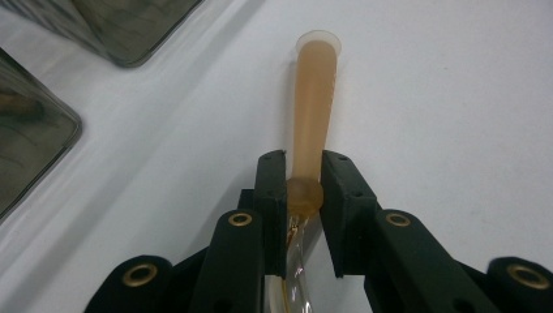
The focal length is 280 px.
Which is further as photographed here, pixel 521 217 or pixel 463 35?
pixel 463 35

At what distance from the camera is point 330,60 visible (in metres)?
0.116

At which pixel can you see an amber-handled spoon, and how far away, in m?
(314, 98), 0.102 m

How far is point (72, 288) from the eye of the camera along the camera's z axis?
0.101 metres

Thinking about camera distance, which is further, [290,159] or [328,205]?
[290,159]

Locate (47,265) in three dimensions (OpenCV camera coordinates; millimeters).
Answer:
(-85, 40, 104)

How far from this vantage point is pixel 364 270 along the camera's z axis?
7.3 centimetres

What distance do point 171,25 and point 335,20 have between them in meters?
0.086

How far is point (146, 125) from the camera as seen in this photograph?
0.126 m

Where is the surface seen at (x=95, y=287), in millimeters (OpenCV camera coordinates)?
(-65, 47, 101)

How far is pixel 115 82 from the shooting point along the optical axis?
135 millimetres

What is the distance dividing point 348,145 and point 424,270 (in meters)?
0.077

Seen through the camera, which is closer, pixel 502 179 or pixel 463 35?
pixel 502 179

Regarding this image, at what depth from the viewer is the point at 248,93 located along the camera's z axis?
13.4 cm

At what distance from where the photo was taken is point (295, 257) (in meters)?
0.089

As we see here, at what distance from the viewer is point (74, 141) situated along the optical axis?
12.2 cm

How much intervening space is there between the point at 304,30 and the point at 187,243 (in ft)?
0.389

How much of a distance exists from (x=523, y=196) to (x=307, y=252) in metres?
0.098
